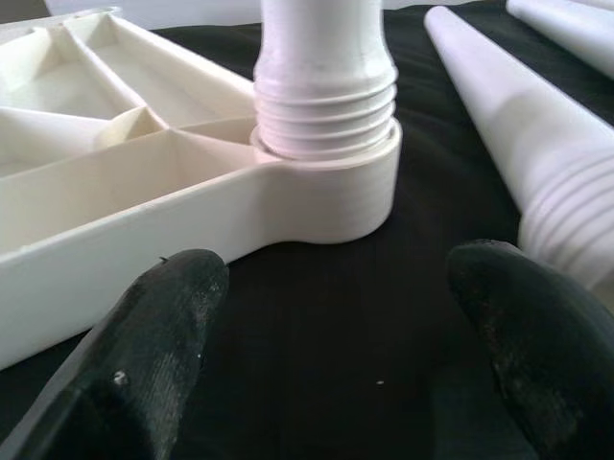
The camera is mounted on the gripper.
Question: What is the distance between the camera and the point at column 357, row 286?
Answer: 5.4 inches.

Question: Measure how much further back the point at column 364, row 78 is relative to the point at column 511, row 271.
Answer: 1.6 inches.

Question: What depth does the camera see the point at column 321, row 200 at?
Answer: 5.4 inches.

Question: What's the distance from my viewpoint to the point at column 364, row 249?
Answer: 5.9 inches.

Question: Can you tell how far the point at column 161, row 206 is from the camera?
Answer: 4.6 inches.

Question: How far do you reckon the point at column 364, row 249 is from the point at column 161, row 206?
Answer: 3.0 inches.

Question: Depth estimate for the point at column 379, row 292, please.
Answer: 5.3 inches.

